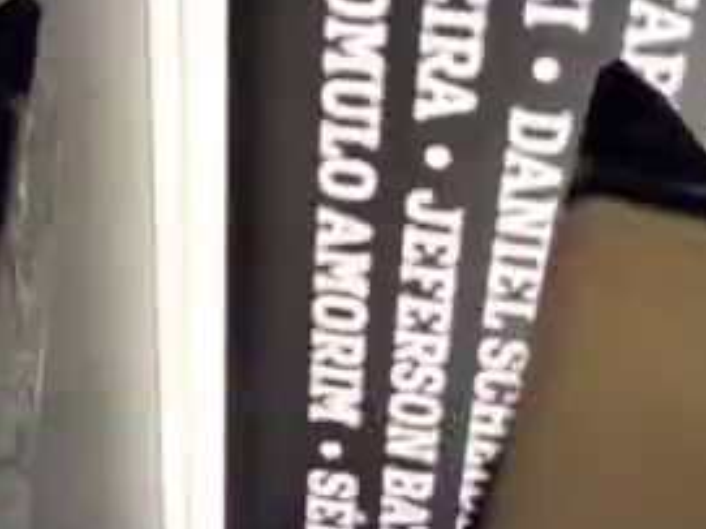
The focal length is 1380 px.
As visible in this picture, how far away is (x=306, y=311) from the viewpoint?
716mm

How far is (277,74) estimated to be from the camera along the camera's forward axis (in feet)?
2.04

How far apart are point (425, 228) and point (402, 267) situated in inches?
1.11

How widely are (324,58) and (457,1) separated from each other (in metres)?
0.07

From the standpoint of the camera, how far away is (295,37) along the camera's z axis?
23.96 inches

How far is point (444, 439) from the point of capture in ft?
2.51

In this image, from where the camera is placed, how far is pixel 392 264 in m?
0.69

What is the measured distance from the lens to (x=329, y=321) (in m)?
0.72

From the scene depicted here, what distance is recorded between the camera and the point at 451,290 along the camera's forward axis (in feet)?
2.28

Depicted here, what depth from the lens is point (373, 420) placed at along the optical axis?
0.76m

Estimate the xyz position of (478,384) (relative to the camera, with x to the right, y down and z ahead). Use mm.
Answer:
(65, 62, 735)

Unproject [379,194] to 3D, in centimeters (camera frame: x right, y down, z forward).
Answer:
(1.2, -3.4, 66.2)

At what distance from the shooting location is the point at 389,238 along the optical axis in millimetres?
678

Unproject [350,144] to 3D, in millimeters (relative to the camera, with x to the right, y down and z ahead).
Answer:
(-1, -56, 644)

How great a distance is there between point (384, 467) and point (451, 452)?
41 millimetres
